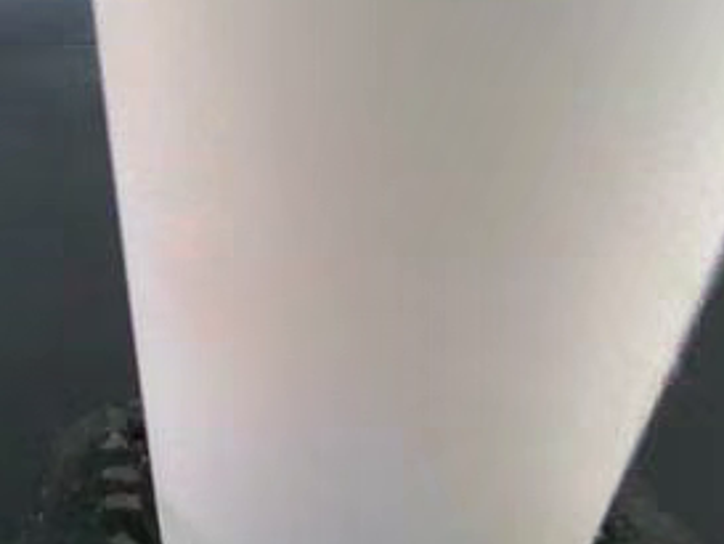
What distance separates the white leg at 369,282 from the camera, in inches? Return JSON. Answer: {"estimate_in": 2.1}
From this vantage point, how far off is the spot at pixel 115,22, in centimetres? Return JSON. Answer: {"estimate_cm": 5.6}
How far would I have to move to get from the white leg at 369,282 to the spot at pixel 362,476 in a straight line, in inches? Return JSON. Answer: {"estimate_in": 0.4}
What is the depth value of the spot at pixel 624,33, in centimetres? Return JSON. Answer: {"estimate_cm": 5.2}
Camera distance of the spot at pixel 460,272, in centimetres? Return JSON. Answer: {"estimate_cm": 5.3}
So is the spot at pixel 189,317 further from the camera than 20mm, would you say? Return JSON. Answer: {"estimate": true}
